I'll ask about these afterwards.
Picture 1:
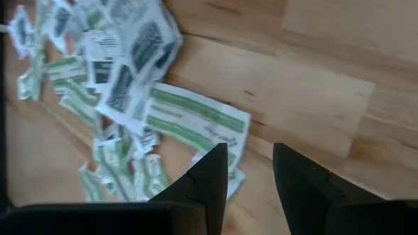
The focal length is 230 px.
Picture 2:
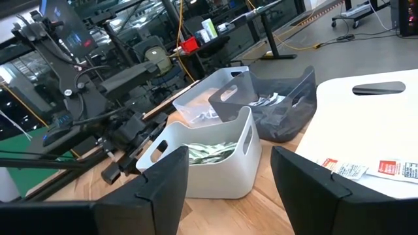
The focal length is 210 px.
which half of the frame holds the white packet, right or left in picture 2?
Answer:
Right
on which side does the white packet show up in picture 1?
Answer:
Left
